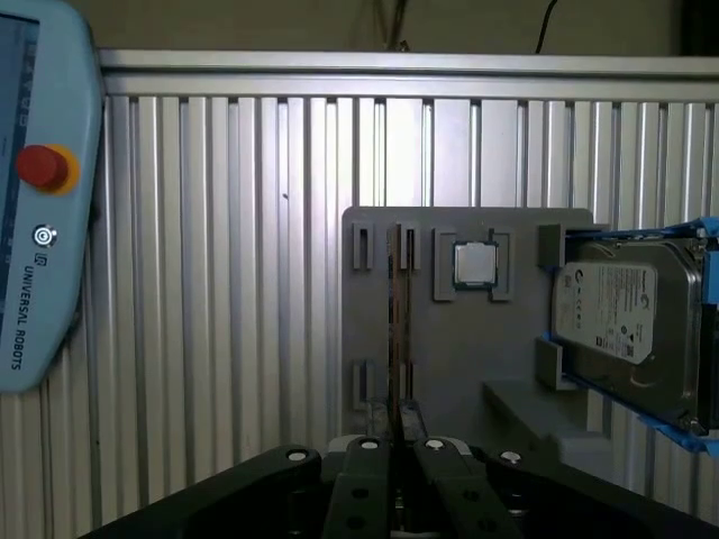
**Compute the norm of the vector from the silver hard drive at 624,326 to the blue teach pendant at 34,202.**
0.416 meters

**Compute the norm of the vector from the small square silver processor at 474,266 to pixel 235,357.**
0.208 meters

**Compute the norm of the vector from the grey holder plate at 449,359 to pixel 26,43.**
0.399 meters

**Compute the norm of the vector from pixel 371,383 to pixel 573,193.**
0.229 meters

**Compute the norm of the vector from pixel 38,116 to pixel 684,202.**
0.516 meters

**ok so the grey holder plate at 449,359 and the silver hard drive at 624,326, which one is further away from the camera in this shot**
The grey holder plate

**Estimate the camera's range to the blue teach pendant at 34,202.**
0.325 meters

